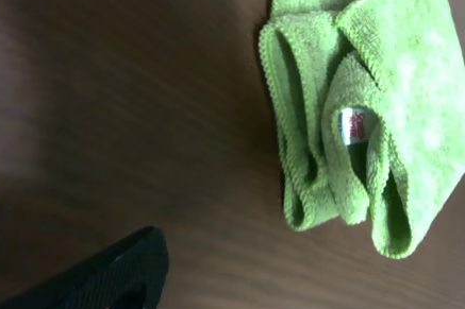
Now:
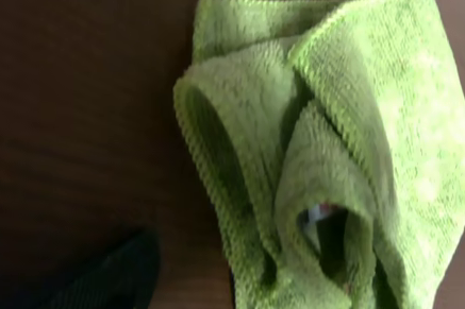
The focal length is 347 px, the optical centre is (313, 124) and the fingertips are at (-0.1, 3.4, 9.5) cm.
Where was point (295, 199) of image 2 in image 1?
[339, 102]
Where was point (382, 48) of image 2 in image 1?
[402, 24]
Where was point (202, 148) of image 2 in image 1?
[275, 75]
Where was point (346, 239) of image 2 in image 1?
[368, 150]
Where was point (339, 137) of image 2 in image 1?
[369, 73]
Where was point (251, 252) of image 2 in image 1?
[300, 156]
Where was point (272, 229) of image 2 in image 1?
[318, 135]
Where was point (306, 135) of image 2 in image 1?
[346, 70]
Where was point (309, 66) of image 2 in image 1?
[350, 26]
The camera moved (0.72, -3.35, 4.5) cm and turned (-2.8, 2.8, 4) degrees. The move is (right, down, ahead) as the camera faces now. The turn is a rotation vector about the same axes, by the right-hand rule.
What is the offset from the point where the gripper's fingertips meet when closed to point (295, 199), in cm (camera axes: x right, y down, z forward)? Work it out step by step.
In image 1: (339, 102)
Lens distortion: small
With the camera's turn undone = (339, 102) rotated by (2.8, -2.8, -4) degrees = (320, 84)
Disparity in y = 84 - 199 = -115 px
Pixels from centre = 84 - 124 = -40 px
Depth = (focal length * move down - pixels from centre * move ahead) / disparity = (347 * (-3.35) - (-40) * 4.5) / (-115) = (-1162.45 - (-180)) / (-115) = -982.45 / (-115) = 8.5 cm
Right of the camera = (x - centre x) * depth / focal length = (295 - 313) * 8.5 / 347 = -0.4 cm
Down from the camera = (y - centre y) * depth / focal length = (199 - 124) * 8.5 / 347 = 1.8 cm
From the fingertips = (right, down, depth) - fingertips = (-0.4, 1.8, 8.5) - (-0.1, 3.4, 9.5) = (-0.3, -1.6, -1.0) cm
Would the fingertips close on that exact spot? maybe
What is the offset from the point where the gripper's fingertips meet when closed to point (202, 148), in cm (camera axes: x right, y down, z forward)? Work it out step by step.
In image 1: (275, 75)
Lens distortion: small
With the camera's turn undone = (275, 75) rotated by (2.8, -2.8, -4) degrees = (253, 61)
Disparity in y = 61 - 148 = -87 px
Pixels from centre = 61 - 124 = -63 px
Depth = (focal length * move down - pixels from centre * move ahead) / disparity = (347 * (-3.35) - (-63) * 4.5) / (-87) = (-1162.45 - (-283.5)) / (-87) = -878.95 / (-87) = 10.1 cm
Right of the camera = (x - centre x) * depth / focal length = (202 - 313) * 10.1 / 347 = -3.2 cm
Down from the camera = (y - centre y) * depth / focal length = (148 - 124) * 10.1 / 347 = 0.7 cm
From the fingertips = (right, down, depth) - fingertips = (-3.2, 0.7, 10.1) - (-0.1, 3.4, 9.5) = (-3.1, -2.7, 0.6) cm
Would the fingertips close on that exact spot? no
